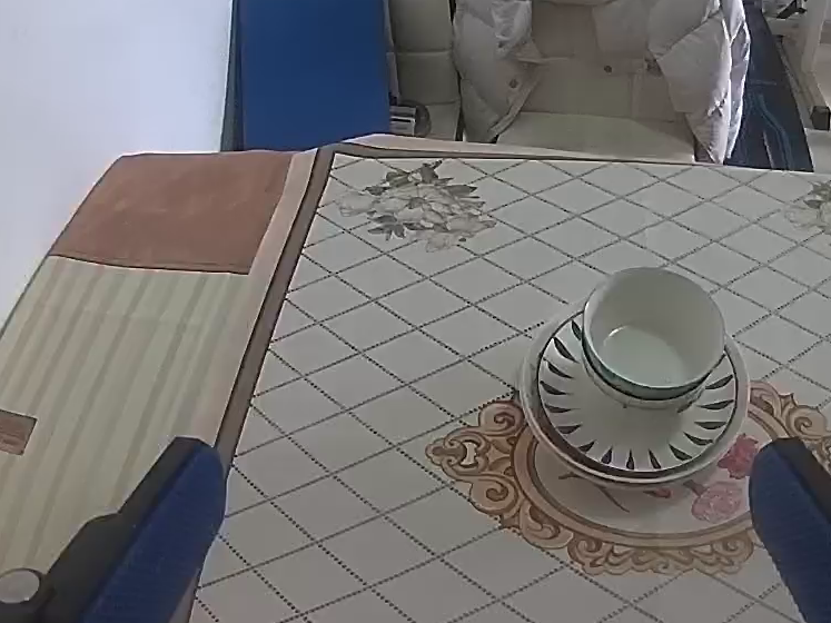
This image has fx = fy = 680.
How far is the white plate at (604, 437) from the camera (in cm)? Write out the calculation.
Real span ≈ 19.5 cm
Edges: (518, 379), (740, 424)
Apparent span = √((740 − 518)² + (424 − 379)²) = 227 px
Distance = focal length × real span / apparent span = 680 × 19.5 / 227 = 58.4 cm
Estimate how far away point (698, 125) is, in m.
1.277
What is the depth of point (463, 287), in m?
0.714
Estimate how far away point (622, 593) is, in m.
0.485
